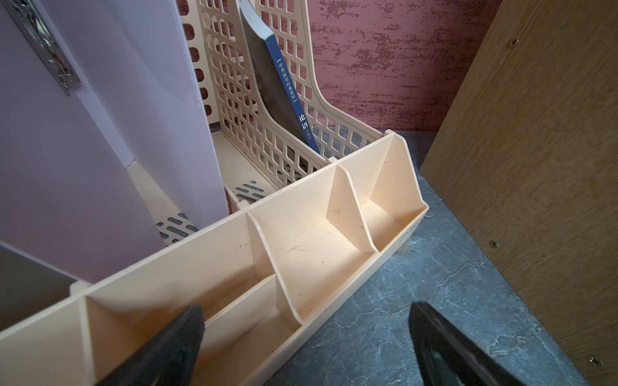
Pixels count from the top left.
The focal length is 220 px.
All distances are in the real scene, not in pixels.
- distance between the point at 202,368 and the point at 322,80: 41 centimetres.
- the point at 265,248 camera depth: 13 centimetres.
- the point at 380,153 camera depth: 22 centimetres.
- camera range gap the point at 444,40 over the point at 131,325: 25 centimetres.
